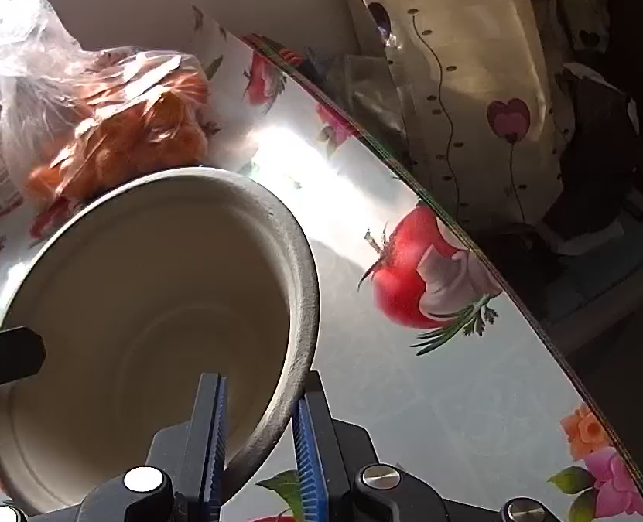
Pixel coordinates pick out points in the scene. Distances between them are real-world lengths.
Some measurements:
If I drew a straight line from the point at (283, 344) to the point at (464, 64), how long would it be? Answer in a sentence.
The direct distance between the point at (283, 344) and the point at (464, 64) works out to 342 mm.
Which is farther from the spot the photo was taken from, the point at (145, 506) or the point at (310, 148)? Answer in a sentence.
Between the point at (145, 506) and the point at (310, 148), the more distant from the lens is the point at (310, 148).
Tell which is farther away: the point at (283, 344) or the point at (464, 64). Answer in a sentence.
Of the point at (283, 344) and the point at (464, 64), the one with the larger depth is the point at (464, 64).
Am I right that the point at (200, 180) is closer to the camera than the point at (483, 206), or not? True or false?
True
How far off is the point at (286, 6) from whoever took this picture? Tell me briefly.
The depth of the point at (286, 6) is 602 mm.
If you measured straight from the point at (286, 6) to the point at (200, 180) with a ruler, what would you get? Answer in a sentence.
The distance separating the point at (286, 6) and the point at (200, 180) is roughly 549 mm.
From the point at (310, 148), how far is the point at (483, 206)? Answer in a sentence.
distance from the point at (310, 148) to the point at (483, 206) is roughly 216 mm
